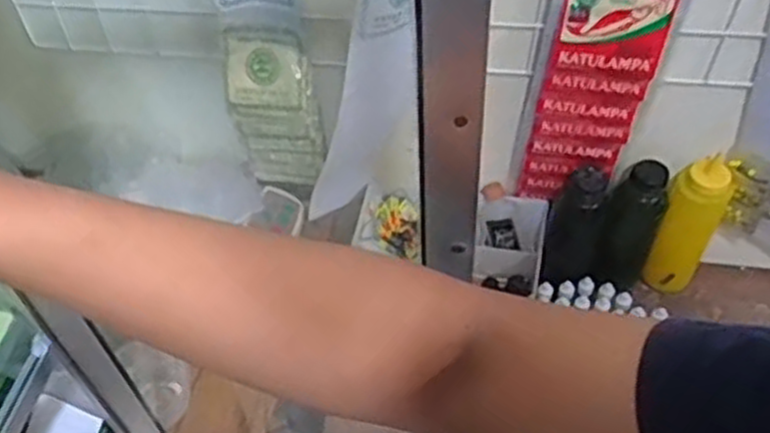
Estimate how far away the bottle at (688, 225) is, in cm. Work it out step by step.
Opposite edges: (714, 155), (664, 294)
Actual span: about 17.6 cm
Apparent span = sqrt((714 - 664)^2 + (294 - 155)^2) = 148 px
Focal length: about 760 px
Depth = focal length * actual span / apparent span = 760 * 17.6 / 148 = 90.4 cm
